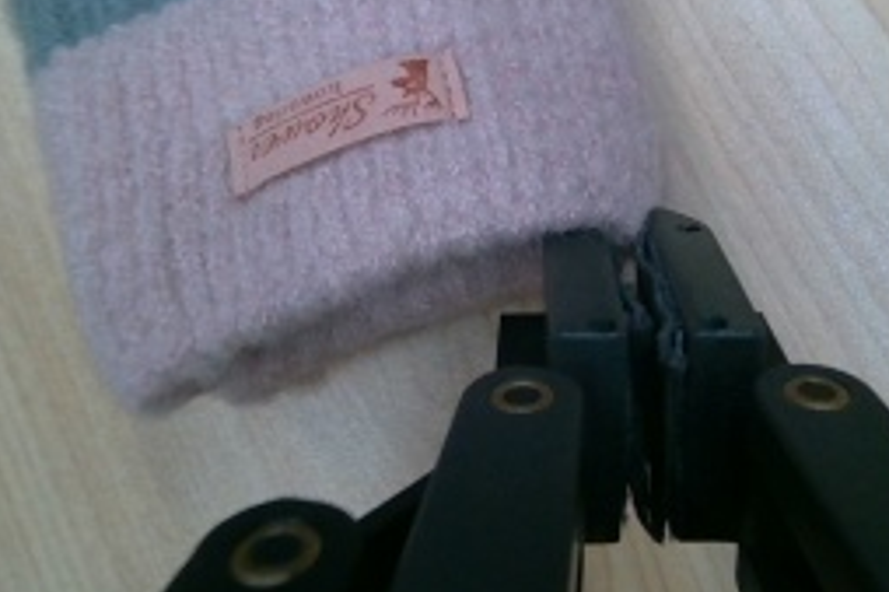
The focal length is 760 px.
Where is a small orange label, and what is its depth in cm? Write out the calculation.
Pixel: (348, 120)
Opposite edges: (231, 156), (456, 78)
Size in pixels = √((456 − 231)² + (156 − 78)²) = 238 px
True size ≈ 3.0 cm
Depth = focal length × true size ÷ size in pixels = 760 × 3.0 ÷ 238 = 9.6 cm
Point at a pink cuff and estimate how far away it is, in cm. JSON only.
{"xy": [341, 218], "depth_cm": 9.1}
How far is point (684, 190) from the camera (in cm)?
13.4
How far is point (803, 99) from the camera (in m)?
0.137
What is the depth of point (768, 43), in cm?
13.8
